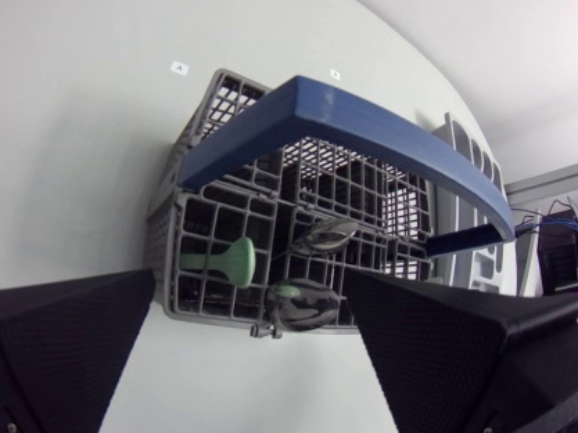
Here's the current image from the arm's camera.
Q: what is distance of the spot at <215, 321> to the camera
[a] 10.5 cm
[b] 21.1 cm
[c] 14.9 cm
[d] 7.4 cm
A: [c]
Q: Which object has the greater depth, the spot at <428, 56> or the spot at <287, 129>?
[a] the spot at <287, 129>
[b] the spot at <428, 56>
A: [b]
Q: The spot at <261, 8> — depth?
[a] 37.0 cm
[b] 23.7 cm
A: [a]
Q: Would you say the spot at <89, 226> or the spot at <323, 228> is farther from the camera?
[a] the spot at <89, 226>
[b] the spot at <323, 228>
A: [a]
